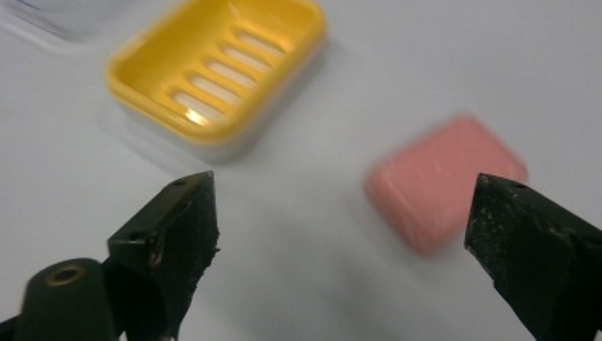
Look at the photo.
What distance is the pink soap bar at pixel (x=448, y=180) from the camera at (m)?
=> 0.178 m
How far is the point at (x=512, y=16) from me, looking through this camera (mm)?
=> 284 mm
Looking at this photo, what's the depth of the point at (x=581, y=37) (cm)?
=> 27.3 cm
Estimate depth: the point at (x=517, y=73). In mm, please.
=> 255 mm
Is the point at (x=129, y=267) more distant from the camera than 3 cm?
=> Yes
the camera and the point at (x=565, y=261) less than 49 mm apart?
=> No
